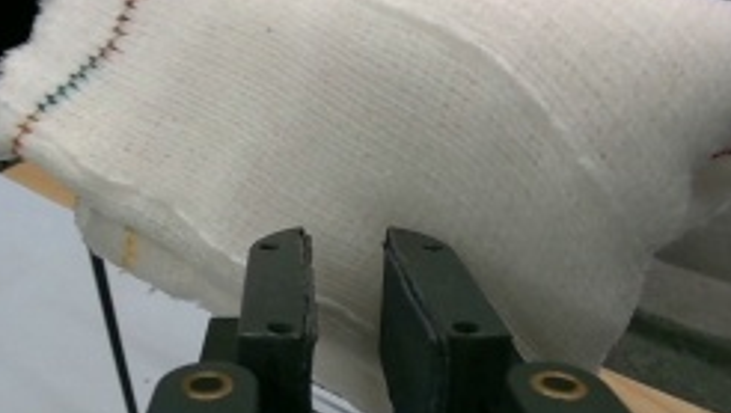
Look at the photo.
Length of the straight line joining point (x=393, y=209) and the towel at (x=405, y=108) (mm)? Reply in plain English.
They're about 18 millimetres apart.
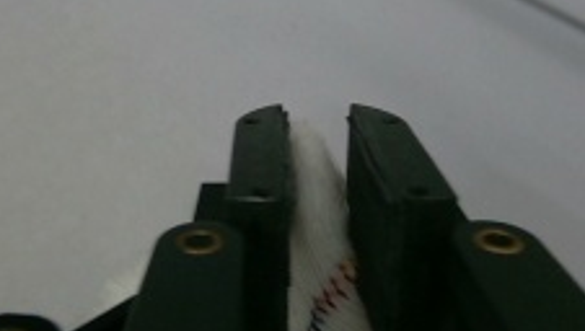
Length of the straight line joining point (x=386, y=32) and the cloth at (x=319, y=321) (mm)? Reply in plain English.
They're about 99 millimetres apart.
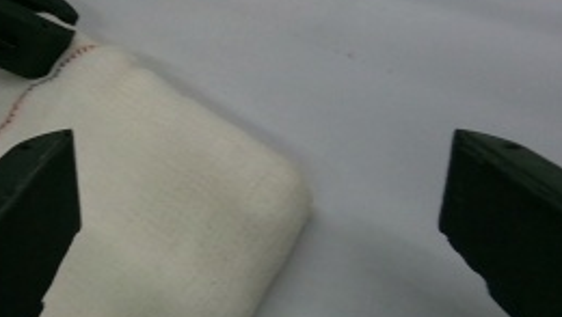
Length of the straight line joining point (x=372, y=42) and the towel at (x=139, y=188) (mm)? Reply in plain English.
They're about 98 millimetres apart.
